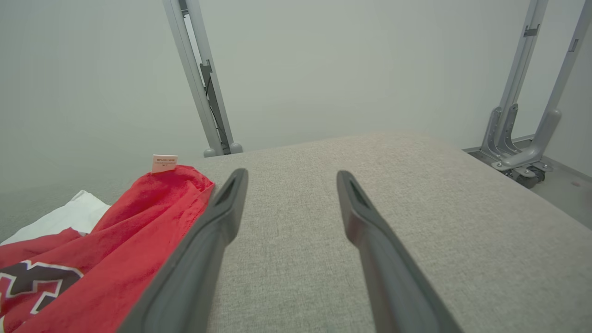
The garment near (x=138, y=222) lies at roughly 21.5 centimeters from the camera.
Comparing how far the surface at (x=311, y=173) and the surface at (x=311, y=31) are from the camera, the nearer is the surface at (x=311, y=173).
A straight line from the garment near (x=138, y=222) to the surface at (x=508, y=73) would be 108.3 centimeters long.
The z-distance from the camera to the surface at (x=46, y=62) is 55.0 centimeters.
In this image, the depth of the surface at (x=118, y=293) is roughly 16.7 centimeters.
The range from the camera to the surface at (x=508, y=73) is 73.9 centimeters.
